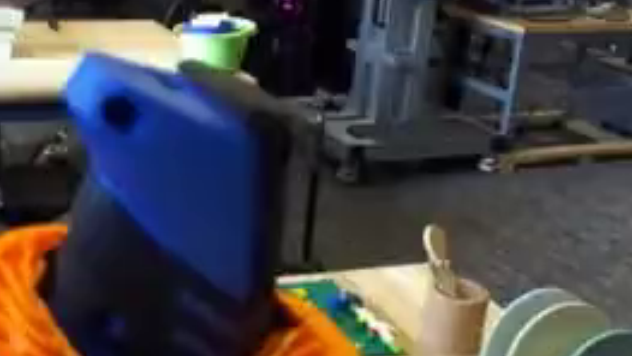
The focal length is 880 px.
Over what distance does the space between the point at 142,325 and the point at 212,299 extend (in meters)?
0.01

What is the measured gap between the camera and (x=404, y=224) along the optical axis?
3.77 meters

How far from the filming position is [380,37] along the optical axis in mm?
1920

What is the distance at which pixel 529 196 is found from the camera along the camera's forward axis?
4.27 metres

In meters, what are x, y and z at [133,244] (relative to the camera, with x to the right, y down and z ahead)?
(-0.036, 0.013, 0.168)

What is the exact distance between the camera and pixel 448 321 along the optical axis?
0.89 m

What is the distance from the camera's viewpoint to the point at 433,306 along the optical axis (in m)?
0.89

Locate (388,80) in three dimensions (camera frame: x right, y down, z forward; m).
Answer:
(0.145, -0.205, 1.935)

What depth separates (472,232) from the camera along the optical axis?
376.5 centimetres

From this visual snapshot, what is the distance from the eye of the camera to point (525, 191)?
14.242 ft

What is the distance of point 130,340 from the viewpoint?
0.556 feet

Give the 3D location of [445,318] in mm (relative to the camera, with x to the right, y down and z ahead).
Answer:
(122, 137, 885)

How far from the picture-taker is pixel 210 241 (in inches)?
6.63
